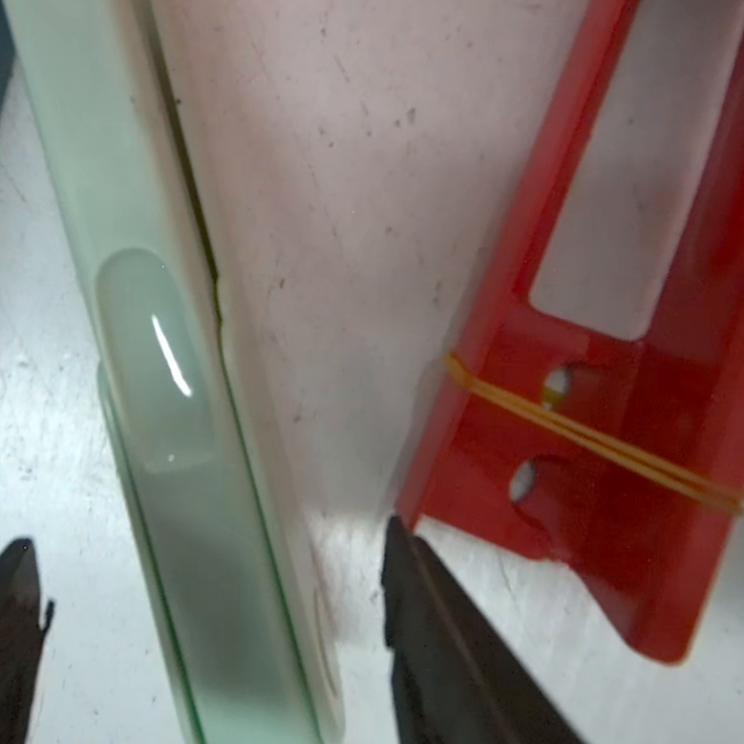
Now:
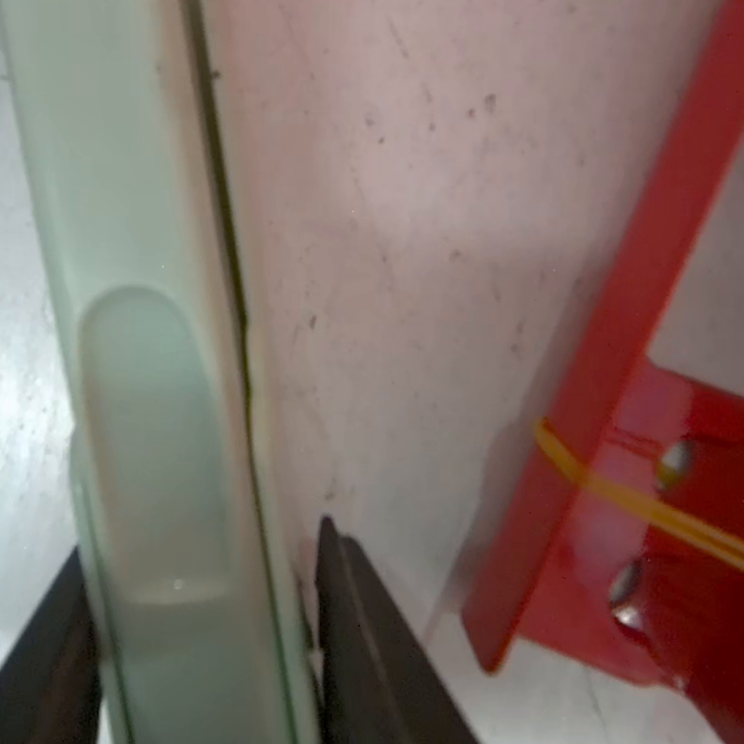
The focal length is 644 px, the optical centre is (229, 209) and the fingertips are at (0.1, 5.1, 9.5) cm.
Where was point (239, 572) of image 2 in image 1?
[221, 448]
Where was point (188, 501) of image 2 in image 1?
[180, 398]
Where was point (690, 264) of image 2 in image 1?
[557, 230]
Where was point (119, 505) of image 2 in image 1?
[132, 402]
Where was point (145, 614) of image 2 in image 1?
[156, 482]
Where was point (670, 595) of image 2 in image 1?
[561, 491]
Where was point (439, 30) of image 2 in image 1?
[372, 61]
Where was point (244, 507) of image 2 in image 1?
[221, 404]
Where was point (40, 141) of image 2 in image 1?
[58, 155]
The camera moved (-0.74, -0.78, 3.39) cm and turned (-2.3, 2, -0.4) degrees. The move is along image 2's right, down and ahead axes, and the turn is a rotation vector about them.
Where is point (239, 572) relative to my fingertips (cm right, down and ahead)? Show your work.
Same point in image 1: (221, 448)
Lens distortion: small
With the camera's turn undone = (221, 448) rotated by (2.3, -2, 0.4) degrees = (197, 419)
Shift in y = 419 - 572 = -153 px
Pixels from centre = 419 - 209 = 210 px
Depth = (focal length * move down - pixels from centre * move ahead) / shift = (644 * (-0.78) - 210 * 3.39) / (-153) = (-502.32 - 711.9) / (-153) = -1214.22 / (-153) = 7.9 cm
Right of the camera ~ 0.1 cm
Down from the camera ~ 4.2 cm
Offset = (right, down, depth) - fingertips = (0.1, 4.2, 7.9) - (0.1, 5.1, 9.5) = (0.0, -0.9, -1.6) cm
Between the fingers? maybe
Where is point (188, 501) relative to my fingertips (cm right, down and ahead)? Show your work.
Same point in image 1: (180, 398)
Lens distortion: small
With the camera's turn undone = (180, 398) rotated by (2.3, -2, 0.4) degrees = (157, 370)
Shift in y = 370 - 501 = -131 px
Pixels from centre = 370 - 209 = 161 px
Depth = (focal length * move down - pixels from centre * move ahead) / shift = (644 * (-0.78) - 161 * 3.39) / (-131) = (-502.32 - 545.79) / (-131) = -1048.11 / (-131) = 8.0 cm
Right of the camera ~ -0.5 cm
Down from the camera ~ 3.4 cm
Offset = (right, down, depth) - fingertips = (-0.5, 3.4, 8.0) - (0.1, 5.1, 9.5) = (-0.6, -1.7, -1.5) cm
Between the fingers? no
